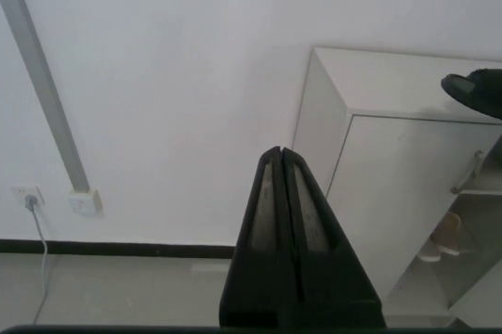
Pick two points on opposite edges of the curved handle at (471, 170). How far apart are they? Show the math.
Actual span ≈ 6.2 cm
Edges: (456, 193), (483, 153)
Span in the image = √((483 − 456)² + (193 − 153)²) = 48 px
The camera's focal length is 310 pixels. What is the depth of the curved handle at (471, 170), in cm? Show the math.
Distance = focal length × actual span ÷ span in the image = 310 × 6.2 ÷ 48 = 40.0 cm
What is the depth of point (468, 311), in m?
0.629
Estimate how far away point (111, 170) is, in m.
0.620
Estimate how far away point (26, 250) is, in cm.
75.9
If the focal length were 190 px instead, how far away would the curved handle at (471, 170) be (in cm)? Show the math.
Distance = focal length × actual span ÷ span in the image = 190 × 6.2 ÷ 48 = 24.5 cm
